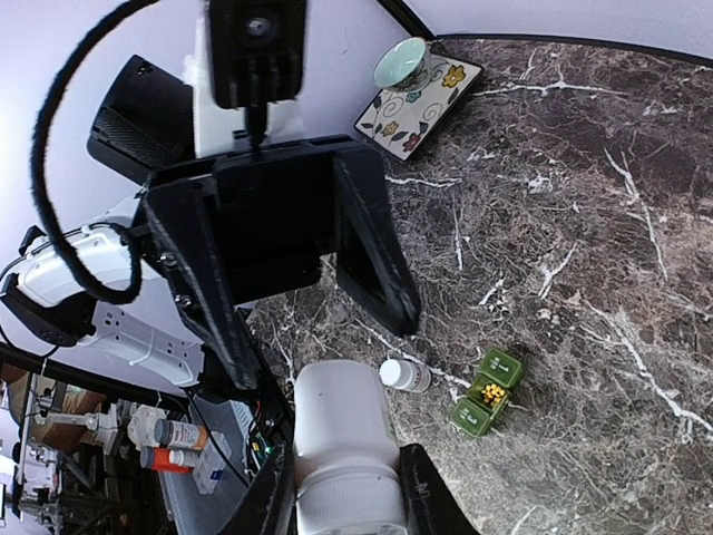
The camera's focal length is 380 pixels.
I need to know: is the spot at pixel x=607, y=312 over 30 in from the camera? No.
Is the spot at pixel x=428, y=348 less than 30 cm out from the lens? No.
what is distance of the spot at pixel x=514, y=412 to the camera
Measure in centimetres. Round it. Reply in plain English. The spot at pixel x=514, y=412 appears at a camera distance of 34 cm.
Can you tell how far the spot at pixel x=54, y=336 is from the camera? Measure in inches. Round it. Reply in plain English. The spot at pixel x=54, y=336 appears at a camera distance of 14 in.
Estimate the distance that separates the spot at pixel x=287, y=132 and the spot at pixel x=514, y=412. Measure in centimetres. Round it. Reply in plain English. Going straight from the spot at pixel x=287, y=132 to the spot at pixel x=514, y=412 covers 33 cm.
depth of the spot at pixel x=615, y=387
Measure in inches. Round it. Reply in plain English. The camera is separated from the spot at pixel x=615, y=387 by 11 in.
